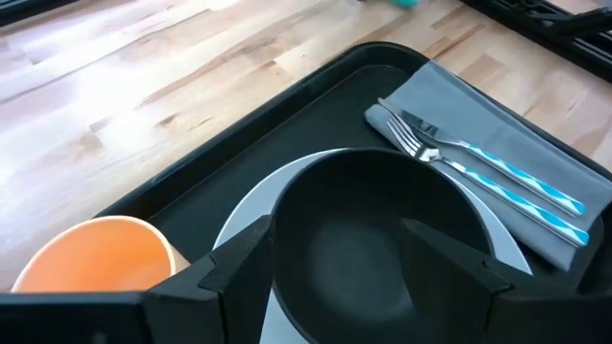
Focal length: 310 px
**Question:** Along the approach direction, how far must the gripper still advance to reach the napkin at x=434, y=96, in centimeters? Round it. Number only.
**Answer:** 29

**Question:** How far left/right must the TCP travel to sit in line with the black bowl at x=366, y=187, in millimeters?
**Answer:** 40 to the right

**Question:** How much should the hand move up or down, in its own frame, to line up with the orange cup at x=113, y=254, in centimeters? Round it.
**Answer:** 7 down

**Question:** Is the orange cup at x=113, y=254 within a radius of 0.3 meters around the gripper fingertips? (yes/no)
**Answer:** yes

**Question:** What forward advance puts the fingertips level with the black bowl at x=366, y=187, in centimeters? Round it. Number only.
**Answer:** 16

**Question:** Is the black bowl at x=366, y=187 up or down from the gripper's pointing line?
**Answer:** down

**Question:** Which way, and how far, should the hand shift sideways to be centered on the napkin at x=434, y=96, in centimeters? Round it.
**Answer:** 14 to the right

